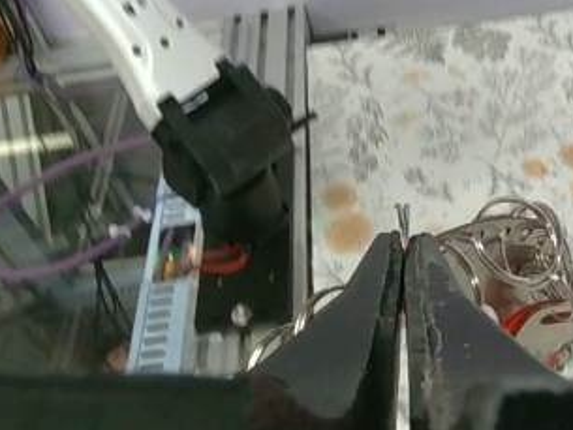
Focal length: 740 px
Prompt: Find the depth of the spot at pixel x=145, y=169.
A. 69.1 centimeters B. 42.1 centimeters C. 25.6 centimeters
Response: A.

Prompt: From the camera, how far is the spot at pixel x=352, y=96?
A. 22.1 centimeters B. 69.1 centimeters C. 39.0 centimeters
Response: B.

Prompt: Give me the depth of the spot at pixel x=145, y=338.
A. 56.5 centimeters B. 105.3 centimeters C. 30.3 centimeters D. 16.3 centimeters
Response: A.

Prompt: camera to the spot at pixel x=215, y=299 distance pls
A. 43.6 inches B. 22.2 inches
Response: B.

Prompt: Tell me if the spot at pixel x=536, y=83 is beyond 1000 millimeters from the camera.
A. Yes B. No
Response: B.

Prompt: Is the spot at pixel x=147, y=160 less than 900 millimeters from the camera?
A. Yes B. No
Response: A.

